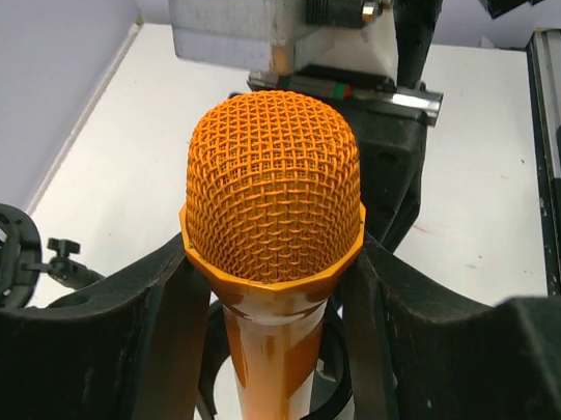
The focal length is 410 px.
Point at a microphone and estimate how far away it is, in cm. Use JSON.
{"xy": [274, 212], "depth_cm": 8.7}
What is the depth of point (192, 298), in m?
0.106
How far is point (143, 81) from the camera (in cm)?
71.5
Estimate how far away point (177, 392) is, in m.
0.095
